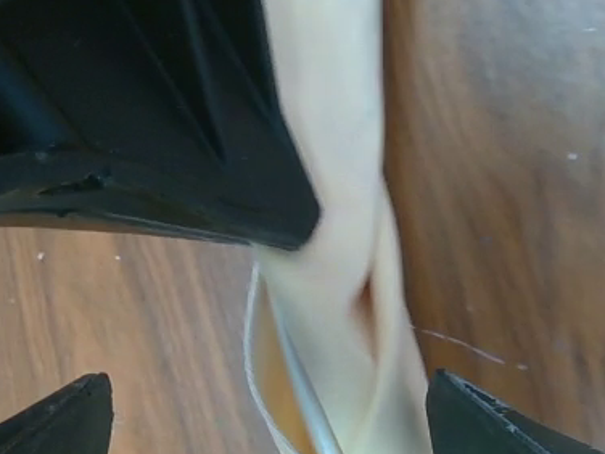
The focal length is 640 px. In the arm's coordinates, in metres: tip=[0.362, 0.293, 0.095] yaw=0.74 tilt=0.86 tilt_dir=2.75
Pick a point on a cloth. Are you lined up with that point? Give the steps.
Cloth: at (333, 364)
Going straight down, the gripper lands at: (283, 379)
Error right in the picture ≈ 0.014 m
Error up in the picture ≈ 0.006 m
Picture right, in the arm's axes = (cos(yaw), sin(yaw)) = (cos(0.74), sin(0.74)) = (0.738, 0.674)
Picture up, in the arm's axes = (-sin(yaw), cos(yaw)) = (-0.674, 0.738)
Move = error right × picture right + error up × picture up = 0.014 × (0.738, 0.674) + 0.006 × (-0.674, 0.738) = (0.006, 0.014) m
Goal = tip + move = (0.362, 0.293) + (0.006, 0.014) = (0.368, 0.307) m
Length of the move = √(0.006² + 0.014²) = 0.015 m
Lined up (within 0.02 m)? 0.015 < 0.02, so yes
